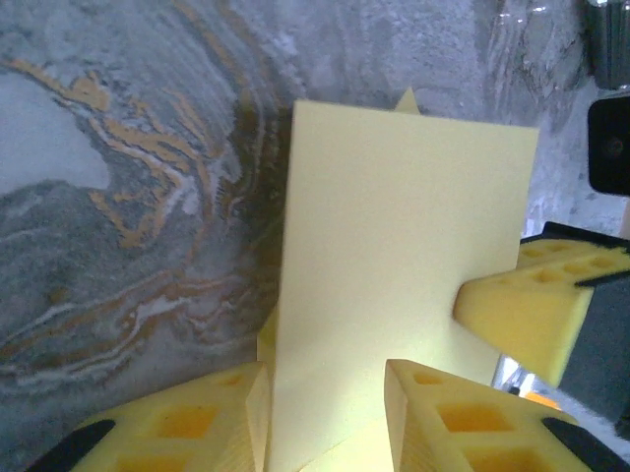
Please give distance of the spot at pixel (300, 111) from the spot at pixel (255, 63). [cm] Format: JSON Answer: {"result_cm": 1.7}
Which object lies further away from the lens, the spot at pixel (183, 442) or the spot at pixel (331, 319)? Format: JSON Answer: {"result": "spot at pixel (331, 319)"}
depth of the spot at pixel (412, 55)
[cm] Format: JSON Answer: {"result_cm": 13.0}
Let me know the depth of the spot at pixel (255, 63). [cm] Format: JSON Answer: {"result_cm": 8.3}
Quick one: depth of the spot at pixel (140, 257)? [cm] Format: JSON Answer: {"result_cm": 7.3}
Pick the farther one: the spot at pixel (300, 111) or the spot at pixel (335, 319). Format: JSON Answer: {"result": "spot at pixel (335, 319)"}
